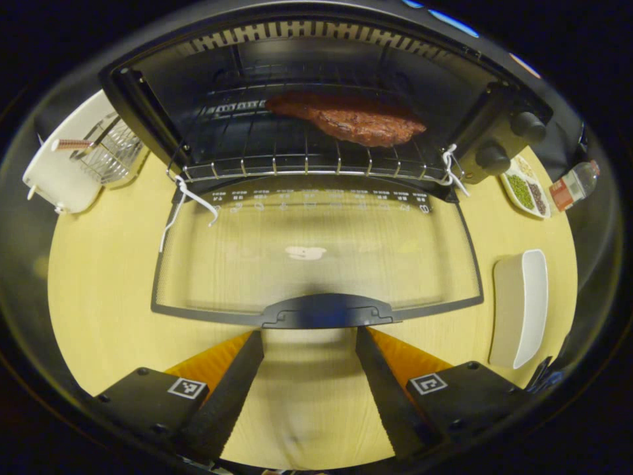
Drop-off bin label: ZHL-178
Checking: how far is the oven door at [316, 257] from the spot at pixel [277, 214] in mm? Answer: 58
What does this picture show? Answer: A gripper faces an open toaster oven with a piece of reddish-brown meat on its rack, on a pale table with a white container, a bottle and a divided dish nearby.
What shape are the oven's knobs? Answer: Round
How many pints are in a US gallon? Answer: 8 pints
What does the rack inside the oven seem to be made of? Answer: It seems to be made of metal wire.
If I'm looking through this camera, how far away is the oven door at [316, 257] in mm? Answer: 179
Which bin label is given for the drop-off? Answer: The drop-off bin label is ZHL-178.
